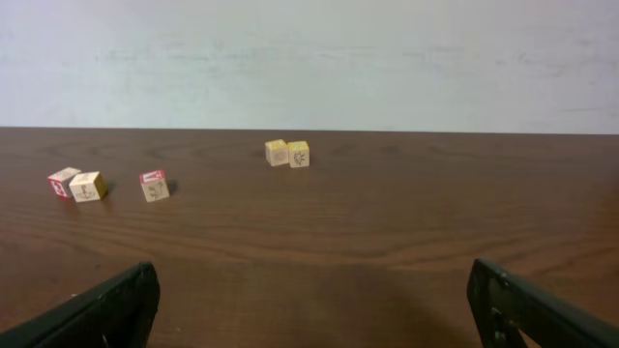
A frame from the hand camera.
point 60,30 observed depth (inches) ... 22
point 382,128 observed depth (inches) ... 23
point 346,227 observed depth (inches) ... 14
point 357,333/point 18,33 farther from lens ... point 18,33
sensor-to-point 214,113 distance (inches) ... 24
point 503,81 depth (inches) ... 21
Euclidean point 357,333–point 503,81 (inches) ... 19
